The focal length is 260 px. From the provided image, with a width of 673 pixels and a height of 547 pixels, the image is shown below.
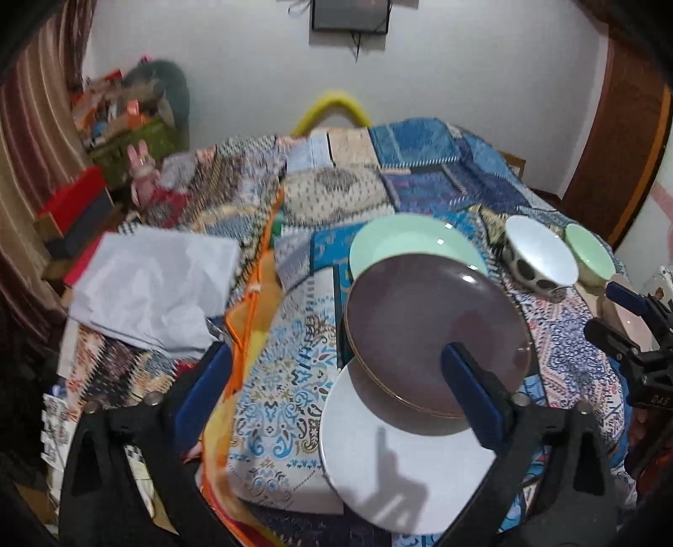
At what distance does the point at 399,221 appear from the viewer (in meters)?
0.356

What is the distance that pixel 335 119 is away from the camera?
1336mm

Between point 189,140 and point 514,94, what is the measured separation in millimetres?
2180

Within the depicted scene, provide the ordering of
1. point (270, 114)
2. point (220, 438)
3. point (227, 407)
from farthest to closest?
1. point (270, 114)
2. point (227, 407)
3. point (220, 438)

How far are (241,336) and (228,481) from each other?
212 millimetres

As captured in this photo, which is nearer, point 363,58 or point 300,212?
point 300,212

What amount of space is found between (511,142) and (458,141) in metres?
1.290

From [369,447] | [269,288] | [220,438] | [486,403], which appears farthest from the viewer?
[269,288]

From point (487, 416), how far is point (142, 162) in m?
0.944

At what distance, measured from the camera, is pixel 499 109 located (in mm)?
1227

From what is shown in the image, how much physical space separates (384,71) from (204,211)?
1.248m

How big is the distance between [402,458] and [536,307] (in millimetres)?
245

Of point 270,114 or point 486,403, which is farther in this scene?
point 270,114

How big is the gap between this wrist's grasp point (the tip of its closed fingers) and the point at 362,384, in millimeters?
104

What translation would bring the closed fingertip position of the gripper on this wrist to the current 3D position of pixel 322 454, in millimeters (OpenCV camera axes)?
(-11, 101, 29)

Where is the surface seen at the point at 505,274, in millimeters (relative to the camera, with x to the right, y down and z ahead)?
(233, 2, 305)

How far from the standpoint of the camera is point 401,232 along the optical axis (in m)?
0.349

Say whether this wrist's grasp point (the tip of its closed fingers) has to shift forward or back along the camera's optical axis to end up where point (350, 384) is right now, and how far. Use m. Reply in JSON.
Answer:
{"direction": "forward", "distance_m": 0.077}

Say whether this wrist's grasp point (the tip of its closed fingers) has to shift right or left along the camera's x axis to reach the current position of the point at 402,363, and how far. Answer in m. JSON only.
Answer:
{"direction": "right", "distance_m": 0.058}

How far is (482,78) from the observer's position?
108.2 cm

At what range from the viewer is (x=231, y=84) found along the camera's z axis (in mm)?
1092

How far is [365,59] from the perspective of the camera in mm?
1060

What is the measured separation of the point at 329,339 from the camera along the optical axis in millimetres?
241

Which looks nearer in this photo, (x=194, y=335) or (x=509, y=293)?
(x=509, y=293)

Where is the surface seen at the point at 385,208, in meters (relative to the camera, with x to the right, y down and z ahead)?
(0.088, -0.118, 0.464)

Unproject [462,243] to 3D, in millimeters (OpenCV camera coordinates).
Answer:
(176, -41, 335)

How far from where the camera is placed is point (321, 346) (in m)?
0.238
